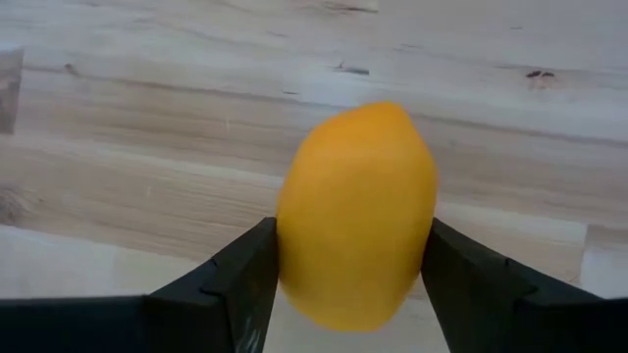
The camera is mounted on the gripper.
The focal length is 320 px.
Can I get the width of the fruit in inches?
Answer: 1.8
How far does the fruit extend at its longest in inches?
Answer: 3.0
